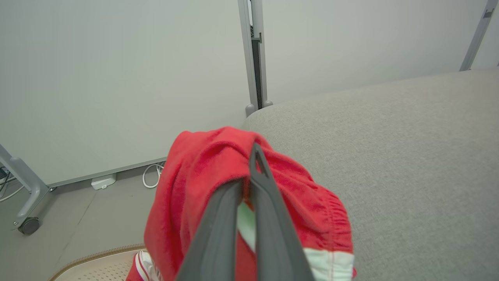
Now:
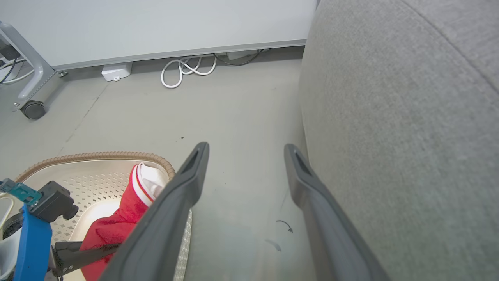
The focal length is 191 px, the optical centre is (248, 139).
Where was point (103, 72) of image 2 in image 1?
[93, 183]
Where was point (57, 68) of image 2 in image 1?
[52, 185]
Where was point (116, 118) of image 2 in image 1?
[107, 221]
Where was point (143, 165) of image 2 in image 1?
[142, 252]
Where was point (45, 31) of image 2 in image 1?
[47, 159]
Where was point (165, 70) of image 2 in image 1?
[145, 173]
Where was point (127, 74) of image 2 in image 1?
[113, 181]
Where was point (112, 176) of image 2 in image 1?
[116, 268]
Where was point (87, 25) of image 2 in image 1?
[84, 152]
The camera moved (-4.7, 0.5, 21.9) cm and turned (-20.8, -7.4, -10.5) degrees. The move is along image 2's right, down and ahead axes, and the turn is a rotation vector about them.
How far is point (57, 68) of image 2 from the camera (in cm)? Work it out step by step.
Same point in image 1: (52, 185)
Lens distortion: too large to triangulate
Depth by eye ~ 63.9 cm
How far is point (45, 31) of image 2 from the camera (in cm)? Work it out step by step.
Same point in image 1: (47, 159)
Lens distortion: too large to triangulate
Depth by eye ~ 53.3 cm
